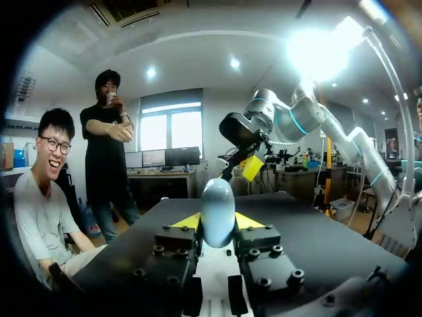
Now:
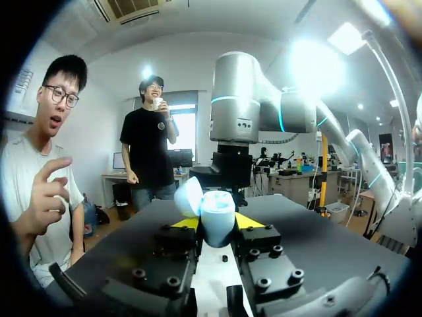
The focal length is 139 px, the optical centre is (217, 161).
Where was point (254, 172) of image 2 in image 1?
[260, 169]
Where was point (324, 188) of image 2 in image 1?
[328, 185]
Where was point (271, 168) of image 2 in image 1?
[277, 165]
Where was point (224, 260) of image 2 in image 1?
[228, 254]
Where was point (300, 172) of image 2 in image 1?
[306, 168]
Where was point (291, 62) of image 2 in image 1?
[294, 58]
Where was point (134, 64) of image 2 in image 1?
[137, 65]
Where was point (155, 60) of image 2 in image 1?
[158, 60]
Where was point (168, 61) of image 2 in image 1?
[171, 60]
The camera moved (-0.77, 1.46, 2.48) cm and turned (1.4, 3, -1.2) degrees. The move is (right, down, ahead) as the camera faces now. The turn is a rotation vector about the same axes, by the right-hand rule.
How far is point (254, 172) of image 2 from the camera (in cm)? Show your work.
In image 1: (260, 169)
Lens distortion: small
With the camera's turn undone = (260, 169) rotated by (-1.4, -3, 1.2) degrees = (252, 173)
Shift in x = 252 - 254 = -2 px, too small to triangulate
Estimated depth ~ 228.8 cm
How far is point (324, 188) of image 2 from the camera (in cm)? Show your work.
In image 1: (328, 185)
Lens distortion: too large to triangulate
Estimated depth ~ 79.7 cm
